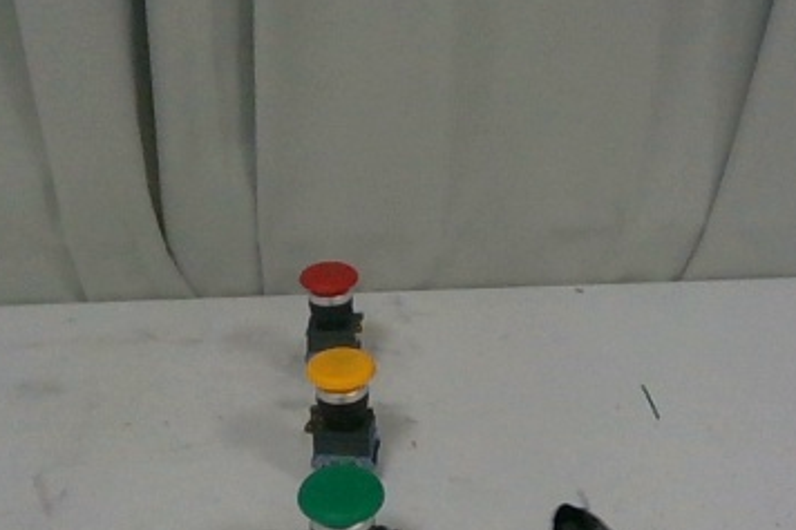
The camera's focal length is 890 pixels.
**Measure the width of the green button near x=343, y=497 from the image. A rough figure will do. Use a full sentence.**
Measured across, the green button near x=343, y=497 comes to 4 centimetres.

**Which one is more in the foreground, the red-capped button near x=327, y=280 or the yellow button near x=343, y=370? Use a full sentence.**
Comparing the red-capped button near x=327, y=280 and the yellow button near x=343, y=370, the smaller distance from the camera belongs to the yellow button.

**what depth is the green button near x=343, y=497 at
A rough figure will do. Use a full sentence.**
From where the picture was taken, the green button near x=343, y=497 is about 39 centimetres away.

